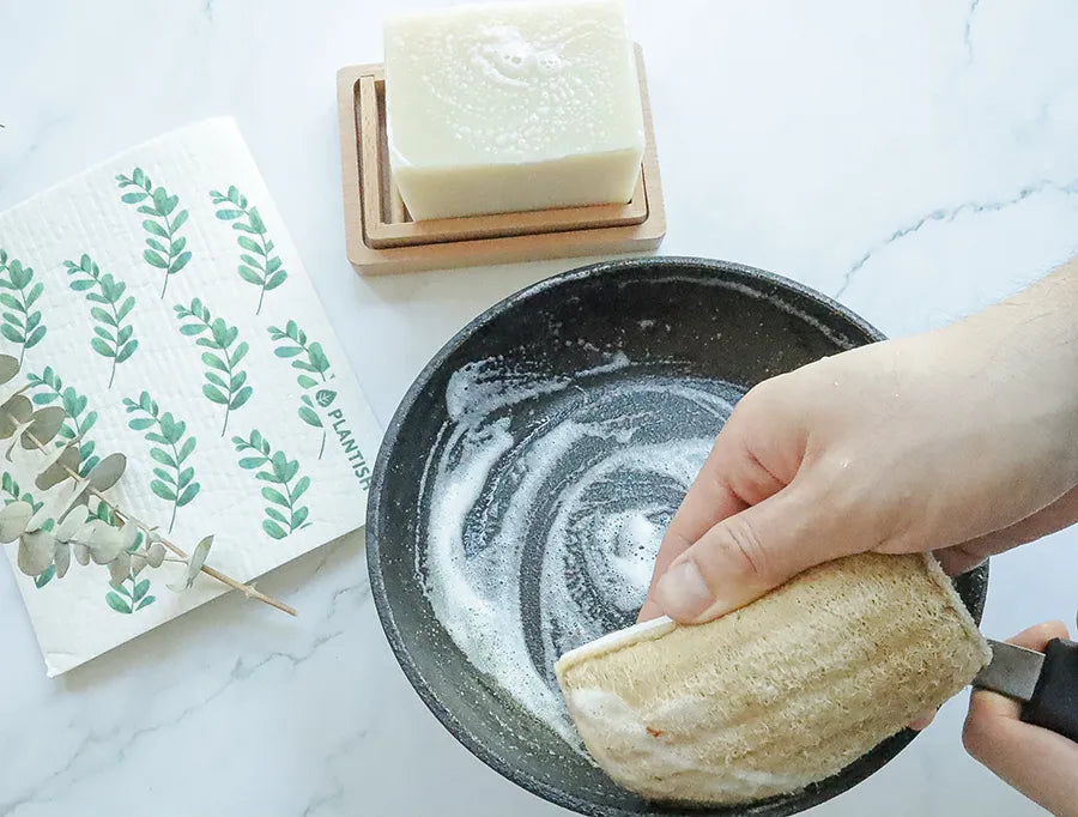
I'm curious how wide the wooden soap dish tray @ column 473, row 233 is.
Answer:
About 12.1 cm across.
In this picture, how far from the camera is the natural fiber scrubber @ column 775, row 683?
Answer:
It's about 45.2 cm away.
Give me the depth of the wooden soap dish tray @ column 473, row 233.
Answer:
Its depth is about 56.4 cm.
